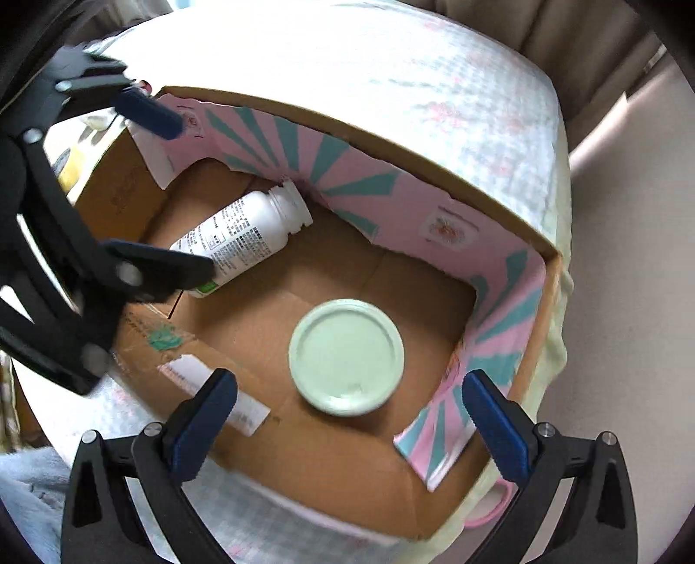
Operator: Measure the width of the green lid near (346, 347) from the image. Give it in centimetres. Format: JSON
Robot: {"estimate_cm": 6.7}
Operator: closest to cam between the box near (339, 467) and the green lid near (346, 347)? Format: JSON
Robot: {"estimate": "box"}
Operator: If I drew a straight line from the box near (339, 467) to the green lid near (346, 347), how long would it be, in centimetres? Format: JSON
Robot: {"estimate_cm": 6.9}
